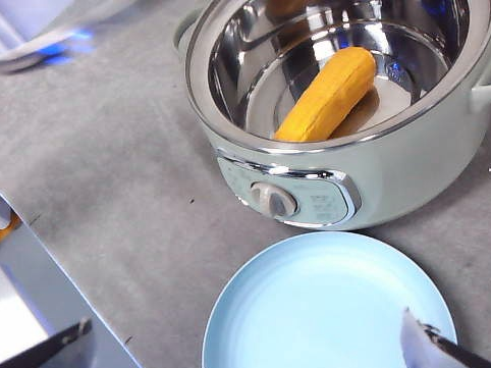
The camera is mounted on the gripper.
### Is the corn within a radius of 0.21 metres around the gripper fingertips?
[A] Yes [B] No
B

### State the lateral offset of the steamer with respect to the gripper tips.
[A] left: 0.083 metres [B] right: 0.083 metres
B

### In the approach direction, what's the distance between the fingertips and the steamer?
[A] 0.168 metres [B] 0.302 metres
B

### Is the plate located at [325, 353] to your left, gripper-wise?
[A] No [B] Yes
A

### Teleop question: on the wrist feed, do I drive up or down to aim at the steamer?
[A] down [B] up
B

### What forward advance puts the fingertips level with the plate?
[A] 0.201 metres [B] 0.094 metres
A

